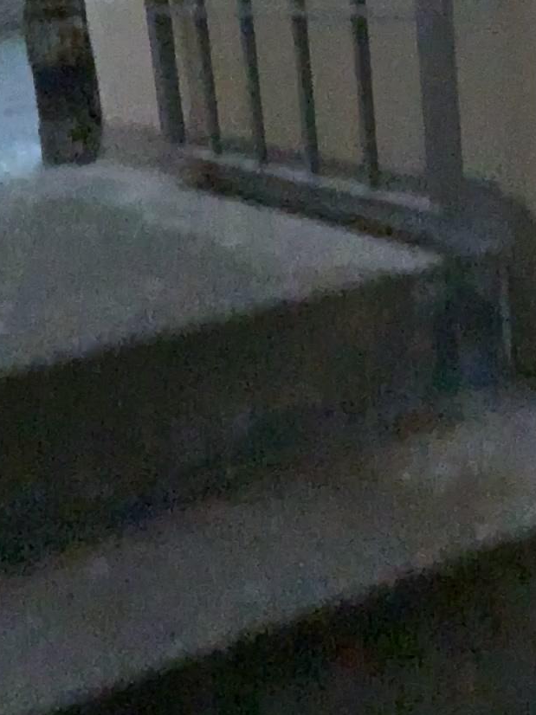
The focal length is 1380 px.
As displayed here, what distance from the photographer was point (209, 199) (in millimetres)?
1991

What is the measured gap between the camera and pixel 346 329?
152 cm

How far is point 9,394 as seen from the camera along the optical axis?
53.2 inches

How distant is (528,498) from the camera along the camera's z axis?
51.0 inches

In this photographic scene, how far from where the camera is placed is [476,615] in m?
1.27

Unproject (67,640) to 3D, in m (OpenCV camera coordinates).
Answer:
(-0.16, 0.23, 1.11)

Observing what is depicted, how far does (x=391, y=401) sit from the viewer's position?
1.55 meters

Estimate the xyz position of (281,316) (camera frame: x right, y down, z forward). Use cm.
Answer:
(1, -4, 147)

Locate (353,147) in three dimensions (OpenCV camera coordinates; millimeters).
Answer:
(116, -286, 1865)

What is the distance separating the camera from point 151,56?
7.65 ft

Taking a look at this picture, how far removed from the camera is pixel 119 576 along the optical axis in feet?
3.98

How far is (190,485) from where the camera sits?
140 cm
